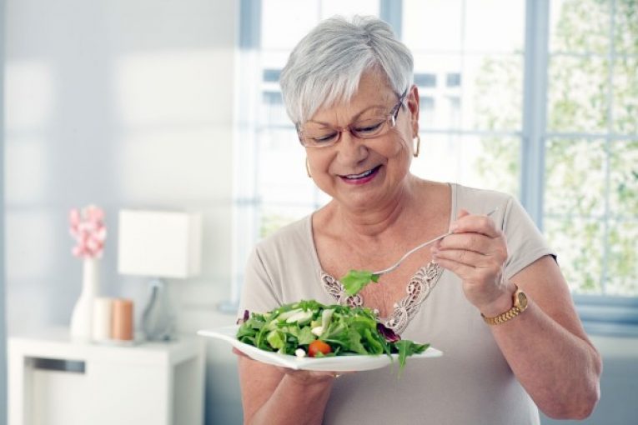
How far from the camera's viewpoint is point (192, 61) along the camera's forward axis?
4.59 m

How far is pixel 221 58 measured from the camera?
4570mm

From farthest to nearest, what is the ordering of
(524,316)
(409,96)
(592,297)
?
(592,297)
(409,96)
(524,316)

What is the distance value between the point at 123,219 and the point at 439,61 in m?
1.64

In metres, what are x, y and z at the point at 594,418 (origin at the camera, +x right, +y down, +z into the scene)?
(1.25, 0.94, 4.39)

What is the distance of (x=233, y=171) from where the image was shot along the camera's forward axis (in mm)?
4582

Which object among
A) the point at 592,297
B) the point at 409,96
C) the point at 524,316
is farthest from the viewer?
the point at 592,297

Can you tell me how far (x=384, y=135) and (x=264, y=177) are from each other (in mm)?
3045

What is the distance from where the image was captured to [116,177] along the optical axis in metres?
4.71

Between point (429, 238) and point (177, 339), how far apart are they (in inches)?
110

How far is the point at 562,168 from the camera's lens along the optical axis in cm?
455

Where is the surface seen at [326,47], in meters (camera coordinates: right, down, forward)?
(0.01, -0.28, 1.66)

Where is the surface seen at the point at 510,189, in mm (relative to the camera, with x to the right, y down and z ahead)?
(902, -108, 4555)

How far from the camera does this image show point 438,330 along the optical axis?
5.66 feet

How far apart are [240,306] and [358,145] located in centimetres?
43

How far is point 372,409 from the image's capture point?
1.71 meters

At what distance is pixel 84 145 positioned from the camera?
187 inches

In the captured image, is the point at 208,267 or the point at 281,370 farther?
the point at 208,267

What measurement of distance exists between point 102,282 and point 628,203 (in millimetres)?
2538

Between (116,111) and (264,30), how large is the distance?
821 millimetres

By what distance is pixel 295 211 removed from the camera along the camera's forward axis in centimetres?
471

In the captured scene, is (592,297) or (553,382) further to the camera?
(592,297)

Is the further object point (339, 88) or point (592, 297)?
point (592, 297)
